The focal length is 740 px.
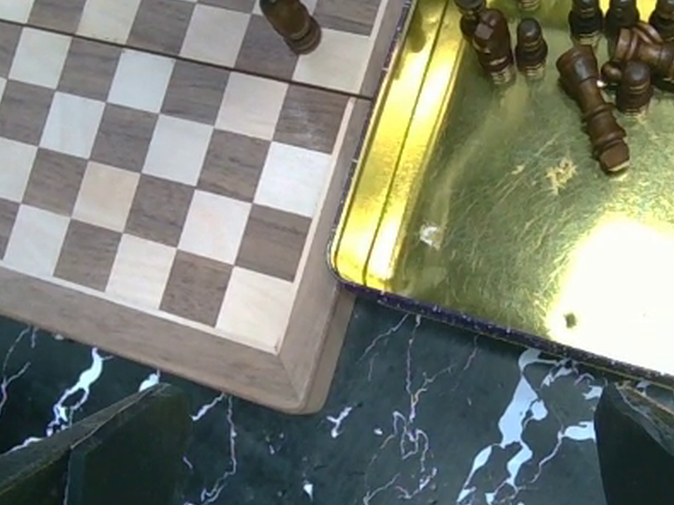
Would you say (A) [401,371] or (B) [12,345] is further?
(B) [12,345]

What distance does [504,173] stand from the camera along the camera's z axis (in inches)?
13.15

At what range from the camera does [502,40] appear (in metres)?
0.324

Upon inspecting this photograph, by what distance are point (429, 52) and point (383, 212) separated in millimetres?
76

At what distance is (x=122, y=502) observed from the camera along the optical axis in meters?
0.120

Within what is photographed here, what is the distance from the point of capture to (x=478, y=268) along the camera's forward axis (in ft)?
1.083

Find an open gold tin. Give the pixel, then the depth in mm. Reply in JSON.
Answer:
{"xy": [587, 267], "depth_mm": 314}

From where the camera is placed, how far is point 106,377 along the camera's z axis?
387mm

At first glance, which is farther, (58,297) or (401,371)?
(58,297)

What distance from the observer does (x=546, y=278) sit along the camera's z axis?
319 millimetres

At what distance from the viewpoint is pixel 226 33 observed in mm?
370

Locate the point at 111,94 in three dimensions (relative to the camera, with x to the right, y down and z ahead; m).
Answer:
(-0.109, -0.076, 0.385)

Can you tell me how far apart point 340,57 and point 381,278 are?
10.3cm

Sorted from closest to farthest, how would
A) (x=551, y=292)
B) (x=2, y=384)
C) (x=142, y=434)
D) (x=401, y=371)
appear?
(x=142, y=434) → (x=551, y=292) → (x=401, y=371) → (x=2, y=384)

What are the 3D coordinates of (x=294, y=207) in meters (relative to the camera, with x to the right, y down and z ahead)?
(-0.018, -0.020, 0.342)

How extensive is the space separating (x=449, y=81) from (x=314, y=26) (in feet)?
0.216

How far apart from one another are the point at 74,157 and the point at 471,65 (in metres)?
0.199

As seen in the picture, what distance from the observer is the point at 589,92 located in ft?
1.034
